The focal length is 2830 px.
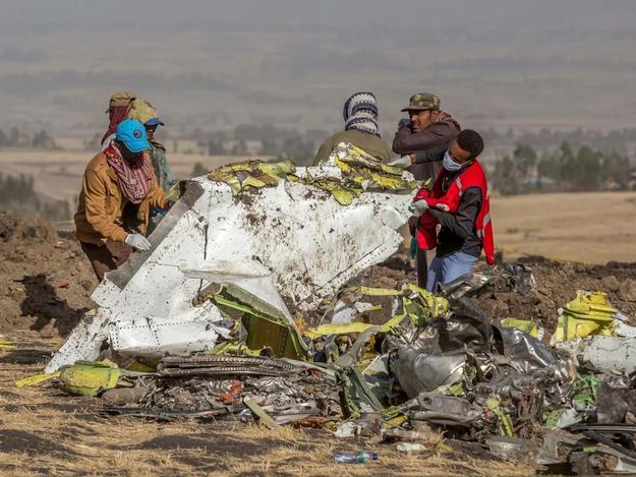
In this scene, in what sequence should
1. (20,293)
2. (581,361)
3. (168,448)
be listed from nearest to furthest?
(168,448) → (581,361) → (20,293)

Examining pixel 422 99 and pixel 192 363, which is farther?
pixel 422 99

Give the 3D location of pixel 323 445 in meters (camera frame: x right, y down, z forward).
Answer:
(0.03, 1.15, 15.64)

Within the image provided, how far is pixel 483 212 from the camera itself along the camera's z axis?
19.9 metres

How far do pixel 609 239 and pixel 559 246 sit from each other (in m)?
3.36

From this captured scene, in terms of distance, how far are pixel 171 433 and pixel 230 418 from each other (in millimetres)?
856

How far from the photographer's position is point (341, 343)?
19234mm

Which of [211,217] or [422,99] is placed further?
[422,99]

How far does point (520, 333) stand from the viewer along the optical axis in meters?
17.8

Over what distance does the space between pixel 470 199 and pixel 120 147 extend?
267 centimetres

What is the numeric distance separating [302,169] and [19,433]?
17.3 feet

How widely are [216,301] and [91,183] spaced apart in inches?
91.5

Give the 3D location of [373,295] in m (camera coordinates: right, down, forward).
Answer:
(0.40, 0.41, 20.22)

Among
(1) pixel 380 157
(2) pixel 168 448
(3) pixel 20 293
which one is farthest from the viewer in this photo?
(3) pixel 20 293

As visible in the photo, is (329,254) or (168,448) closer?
(168,448)

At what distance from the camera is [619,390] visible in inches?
685

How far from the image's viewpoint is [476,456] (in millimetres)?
15390

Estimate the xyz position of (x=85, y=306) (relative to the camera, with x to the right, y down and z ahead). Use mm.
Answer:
(-2220, 652, 27125)

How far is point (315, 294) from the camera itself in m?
20.5

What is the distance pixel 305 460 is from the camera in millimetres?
15039

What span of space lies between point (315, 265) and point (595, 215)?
45023mm

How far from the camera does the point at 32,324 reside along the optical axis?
2595 cm

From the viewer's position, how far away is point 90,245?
838 inches
